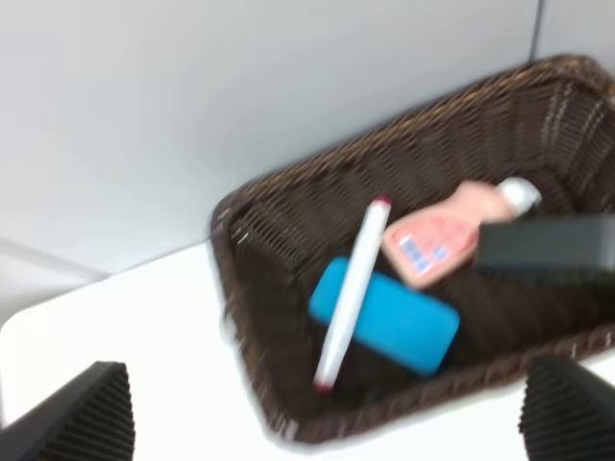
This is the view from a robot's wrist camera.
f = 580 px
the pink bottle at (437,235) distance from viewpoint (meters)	0.43
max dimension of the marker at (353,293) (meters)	0.15
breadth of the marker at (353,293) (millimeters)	19
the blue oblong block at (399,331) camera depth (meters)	0.43
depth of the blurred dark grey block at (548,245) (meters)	0.36
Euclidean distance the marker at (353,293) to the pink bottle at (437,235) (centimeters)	8
